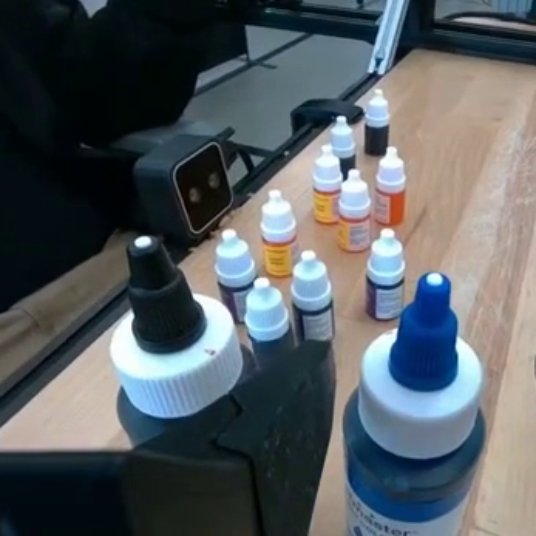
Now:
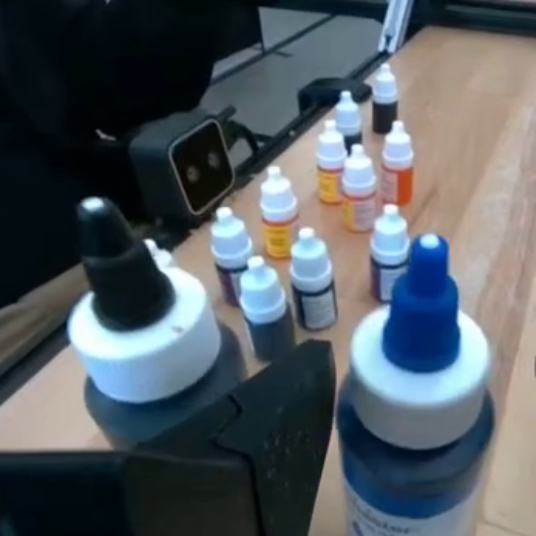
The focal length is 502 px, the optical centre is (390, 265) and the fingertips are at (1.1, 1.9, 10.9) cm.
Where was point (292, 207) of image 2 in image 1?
[291, 228]
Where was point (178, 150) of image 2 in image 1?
[181, 172]
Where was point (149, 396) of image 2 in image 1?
[180, 412]
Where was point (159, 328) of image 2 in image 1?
[193, 351]
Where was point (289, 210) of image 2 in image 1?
[288, 231]
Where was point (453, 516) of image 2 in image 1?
[448, 521]
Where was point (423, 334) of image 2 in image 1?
[426, 358]
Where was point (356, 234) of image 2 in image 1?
[350, 253]
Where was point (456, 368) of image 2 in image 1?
[454, 387]
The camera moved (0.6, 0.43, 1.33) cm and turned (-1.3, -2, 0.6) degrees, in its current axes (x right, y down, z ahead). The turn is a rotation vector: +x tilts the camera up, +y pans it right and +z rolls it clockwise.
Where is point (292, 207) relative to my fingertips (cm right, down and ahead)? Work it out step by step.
Same point in image 1: (291, 228)
Lens distortion: small
Corrected for the turn = (291, 228) rotated by (1.3, 2, -0.6) degrees = (308, 218)
Shift in x = 308 - 292 = 16 px
Pixels from centre = 308 - 390 = -82 px
Depth = (focal length * move right - pixels from centre * move ahead) / shift = (502 * 0.6 - (-82) * 1.33) / 16 = (301.2 - (-109.06)) / 16 = 410.26 / 16 = 25.6 cm
Right of the camera = (x - centre x) * depth / focal length = (292 - 390) * 25.6 / 502 = -5.0 cm
Down from the camera = (y - centre y) * depth / focal length = (207 - 265) * 25.6 / 502 = -3.0 cm
Offset = (right, down, depth) - fingertips = (-5.0, -3.0, 25.6) - (1.1, 1.9, 10.9) = (-6.1, -4.9, 14.7) cm
Would the fingertips close on that exact spot? no
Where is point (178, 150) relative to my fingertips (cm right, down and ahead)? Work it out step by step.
Same point in image 1: (181, 172)
Lens distortion: small
Corrected for the turn = (181, 172) rotated by (1.3, 2, -0.6) degrees = (199, 164)
Shift in x = 199 - 178 = 21 px
Pixels from centre = 199 - 390 = -191 px
Depth = (focal length * move right - pixels from centre * move ahead) / shift = (502 * 0.6 - (-191) * 1.33) / 21 = (301.2 - (-254.03)) / 21 = 555.23 / 21 = 26.4 cm
Right of the camera = (x - centre x) * depth / focal length = (178 - 390) * 26.4 / 502 = -11.1 cm
Down from the camera = (y - centre y) * depth / focal length = (150 - 265) * 26.4 / 502 = -6.0 cm
Offset = (right, down, depth) - fingertips = (-11.1, -6.0, 26.4) - (1.1, 1.9, 10.9) = (-12.2, -7.9, 15.5) cm
Would the fingertips close on that exact spot? no
